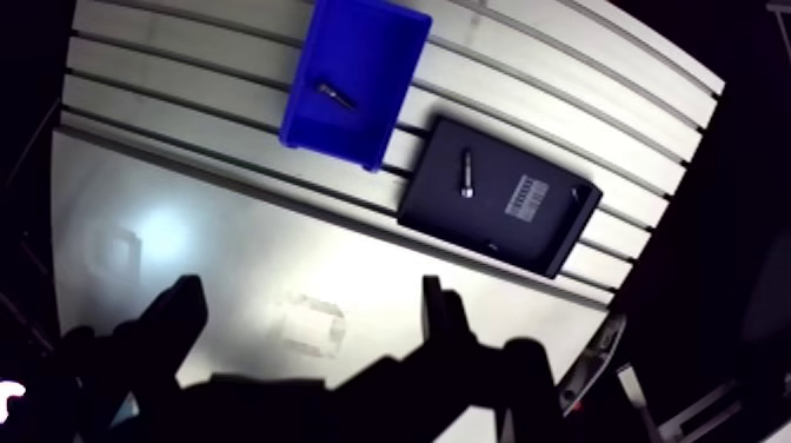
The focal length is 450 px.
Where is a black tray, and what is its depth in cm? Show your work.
Pixel: (554, 242)
Opposite edges: (478, 253), (520, 149)
Size in pixels = √((520 − 478)² + (253 − 149)²) = 112 px
Real size ≈ 13.1 cm
Distance from the camera = focal length × real size ÷ size in pixels = 450 × 13.1 ÷ 112 = 52.6 cm
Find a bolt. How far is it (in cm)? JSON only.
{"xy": [467, 172], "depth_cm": 48.4}
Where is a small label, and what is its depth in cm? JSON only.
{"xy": [526, 197], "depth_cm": 50.6}
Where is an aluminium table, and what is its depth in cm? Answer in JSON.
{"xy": [177, 105], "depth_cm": 46.7}
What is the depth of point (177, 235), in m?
0.525
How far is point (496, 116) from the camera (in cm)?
48.0
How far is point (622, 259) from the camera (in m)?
0.553
